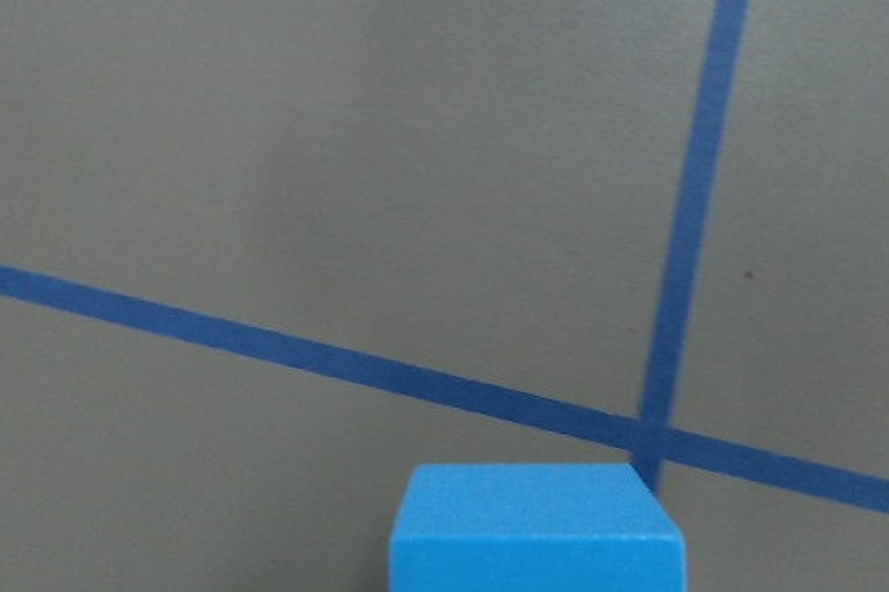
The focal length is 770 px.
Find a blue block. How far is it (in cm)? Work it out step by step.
Location: (509, 550)
Edge pixels: (391, 553), (683, 553)
Span in the image = 683 − 391 = 292 px
Actual span ≈ 4.8 cm
Depth = focal length × actual span ÷ span in the image = 770 × 4.8 ÷ 292 = 12.7 cm
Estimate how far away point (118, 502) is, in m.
0.253
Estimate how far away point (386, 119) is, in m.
0.256
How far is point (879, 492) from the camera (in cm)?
23.4
